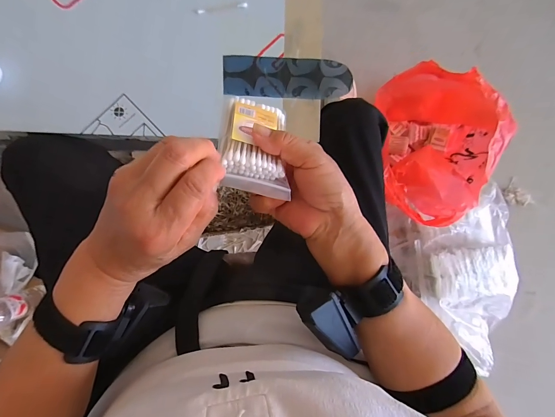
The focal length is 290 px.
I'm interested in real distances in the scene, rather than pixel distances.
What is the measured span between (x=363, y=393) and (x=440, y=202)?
24.58 inches

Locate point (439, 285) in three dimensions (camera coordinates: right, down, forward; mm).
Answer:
(386, 184, 695)

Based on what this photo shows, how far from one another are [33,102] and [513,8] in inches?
58.45

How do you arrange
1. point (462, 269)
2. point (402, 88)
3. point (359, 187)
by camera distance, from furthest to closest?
point (402, 88) → point (462, 269) → point (359, 187)

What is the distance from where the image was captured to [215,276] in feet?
1.20

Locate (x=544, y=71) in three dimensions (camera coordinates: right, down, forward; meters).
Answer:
(0.918, -0.470, 1.003)

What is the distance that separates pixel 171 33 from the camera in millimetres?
425

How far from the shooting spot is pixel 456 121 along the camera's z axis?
0.87 m

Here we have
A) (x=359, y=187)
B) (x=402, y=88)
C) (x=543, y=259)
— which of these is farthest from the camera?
(x=543, y=259)

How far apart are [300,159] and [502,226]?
2.442 ft

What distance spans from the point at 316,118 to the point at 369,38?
626mm

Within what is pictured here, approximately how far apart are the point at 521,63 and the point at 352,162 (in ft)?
3.62

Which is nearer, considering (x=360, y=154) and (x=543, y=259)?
(x=360, y=154)

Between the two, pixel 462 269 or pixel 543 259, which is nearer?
pixel 462 269

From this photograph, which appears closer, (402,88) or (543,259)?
(402,88)

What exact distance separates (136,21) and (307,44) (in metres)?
0.25

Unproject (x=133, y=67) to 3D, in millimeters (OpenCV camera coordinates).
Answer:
(-208, -204, 422)

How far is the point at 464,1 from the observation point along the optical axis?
2.886 feet

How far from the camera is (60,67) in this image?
0.41 m

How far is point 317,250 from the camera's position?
258 mm

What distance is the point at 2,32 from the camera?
1.321 feet

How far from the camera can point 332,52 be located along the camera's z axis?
932 mm

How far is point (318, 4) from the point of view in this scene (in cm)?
44.4
